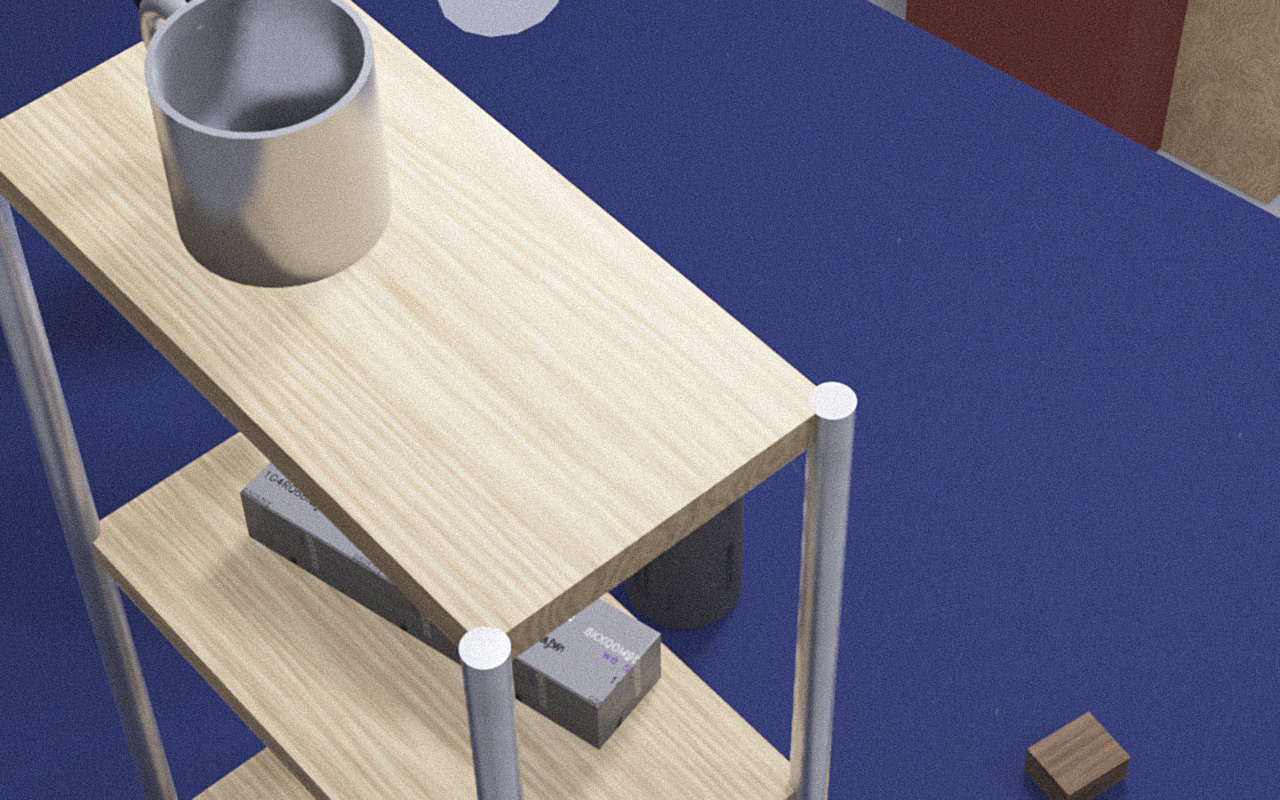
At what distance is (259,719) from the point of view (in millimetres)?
1147

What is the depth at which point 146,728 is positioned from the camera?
1328 millimetres

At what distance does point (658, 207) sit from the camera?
170.7 centimetres

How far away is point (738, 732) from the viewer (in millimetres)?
1139

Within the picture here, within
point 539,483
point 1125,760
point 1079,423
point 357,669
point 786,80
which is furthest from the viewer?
point 786,80

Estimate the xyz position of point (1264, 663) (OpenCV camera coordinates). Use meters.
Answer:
(0.345, 0.146, 1.478)

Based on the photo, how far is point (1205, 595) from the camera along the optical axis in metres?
1.51

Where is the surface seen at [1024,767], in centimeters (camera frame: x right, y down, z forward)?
(20.6, 19.7, 143.5)

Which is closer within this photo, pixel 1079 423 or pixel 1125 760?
pixel 1125 760

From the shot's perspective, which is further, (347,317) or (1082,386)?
(1082,386)

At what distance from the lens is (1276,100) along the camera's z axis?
2.60m

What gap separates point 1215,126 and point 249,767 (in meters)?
1.55

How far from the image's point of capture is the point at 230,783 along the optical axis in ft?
4.65

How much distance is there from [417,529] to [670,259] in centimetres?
79.7

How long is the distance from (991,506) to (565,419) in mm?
666

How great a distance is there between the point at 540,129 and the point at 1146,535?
0.49 meters

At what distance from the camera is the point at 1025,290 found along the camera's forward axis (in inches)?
65.22

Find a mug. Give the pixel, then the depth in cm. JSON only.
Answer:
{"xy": [275, 179], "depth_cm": 92.6}
